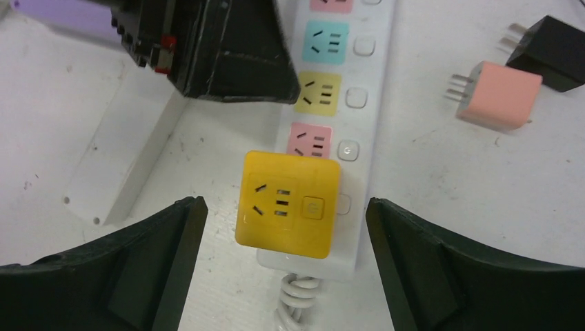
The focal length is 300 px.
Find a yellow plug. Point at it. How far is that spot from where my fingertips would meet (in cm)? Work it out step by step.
Where the fingertips would meet: at (284, 201), depth ≈ 14.9 cm
Yellow plug: at (289, 192), depth ≈ 18.0 cm
Ahead = object depth − fingertip depth = 18.0 − 14.9 = 3.1 cm
Right of the fingertips ≈ 0.2 cm
Down from the fingertips ≈ -0.2 cm
Straight-line distance = √(ahead² + right² + down²) = √(3.1² + 0.2² + (-0.2)²) = 3.1 cm
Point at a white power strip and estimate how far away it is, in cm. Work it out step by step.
Location: (340, 41)
Edge pixels: (280, 127), (374, 142)
Apparent size = √((374 − 280)² + (142 − 127)²) = 95 px
True size ≈ 7.5 cm
Distance from the camera = focal length × true size ÷ apparent size = 300 × 7.5 ÷ 95 = 23.7 cm
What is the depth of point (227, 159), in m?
0.280
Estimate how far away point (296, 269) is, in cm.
23.8
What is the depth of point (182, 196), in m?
0.285
